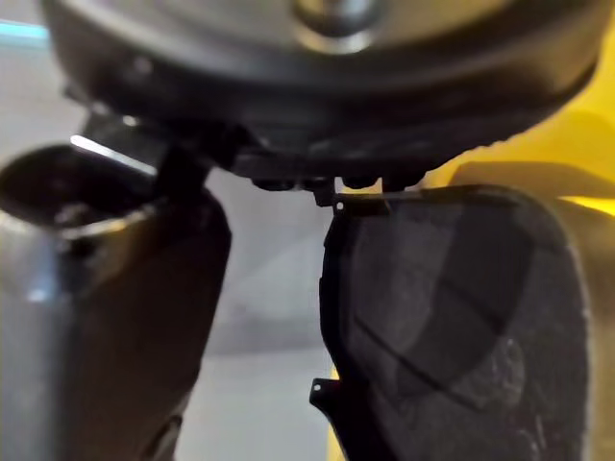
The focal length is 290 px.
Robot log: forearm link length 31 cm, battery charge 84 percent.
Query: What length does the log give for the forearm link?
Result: 31 cm
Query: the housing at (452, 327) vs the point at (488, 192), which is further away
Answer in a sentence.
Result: The housing at (452, 327) is more distant.
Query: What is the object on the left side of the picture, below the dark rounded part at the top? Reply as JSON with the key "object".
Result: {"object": "dark, shiny tube-like part with a round opening at its top"}
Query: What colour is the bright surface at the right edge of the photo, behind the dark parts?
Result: Yellow
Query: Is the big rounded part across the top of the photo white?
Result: No, it's black.
